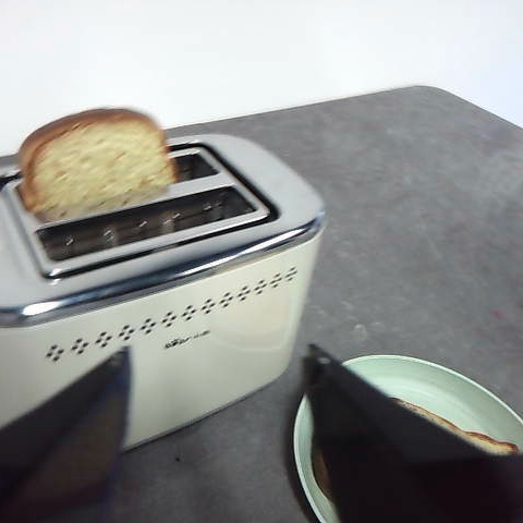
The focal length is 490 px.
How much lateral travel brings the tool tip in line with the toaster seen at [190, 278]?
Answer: left: 1.6 centimetres
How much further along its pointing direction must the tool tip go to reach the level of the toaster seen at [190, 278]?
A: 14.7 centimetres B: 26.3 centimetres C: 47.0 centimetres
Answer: A
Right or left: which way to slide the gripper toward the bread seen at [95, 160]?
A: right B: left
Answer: B
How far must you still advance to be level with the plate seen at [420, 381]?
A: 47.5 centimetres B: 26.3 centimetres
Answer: B
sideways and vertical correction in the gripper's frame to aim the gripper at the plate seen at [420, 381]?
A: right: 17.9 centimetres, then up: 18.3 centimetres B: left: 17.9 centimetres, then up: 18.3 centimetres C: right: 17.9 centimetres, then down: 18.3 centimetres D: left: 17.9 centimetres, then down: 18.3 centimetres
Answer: C
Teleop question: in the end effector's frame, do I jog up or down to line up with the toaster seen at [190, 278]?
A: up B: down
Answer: B
